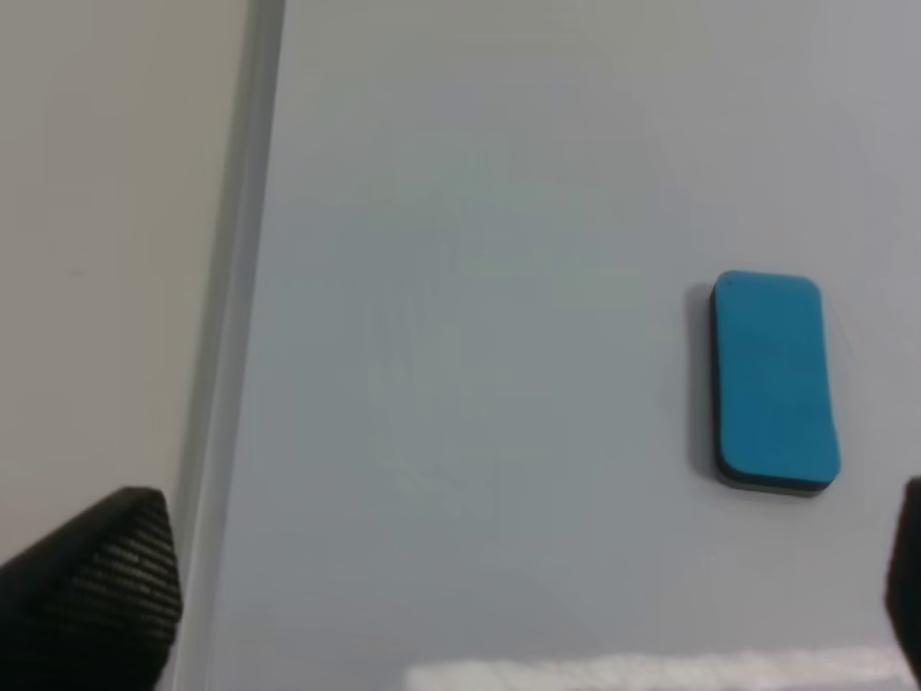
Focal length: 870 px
Input: Ignore everything else; how wide is the eraser in millimetres?
Output: My estimate is 52 millimetres.
Input: The eraser: how long in millimetres?
Output: It's 109 millimetres long.
Input: Tell me the distance between the camera and the whiteboard. Use millimetres.
Output: 460 millimetres from the camera.
Input: How far is the eraser at (773, 380) to the whiteboard at (477, 287) in millimetres?
Output: roughly 153 millimetres
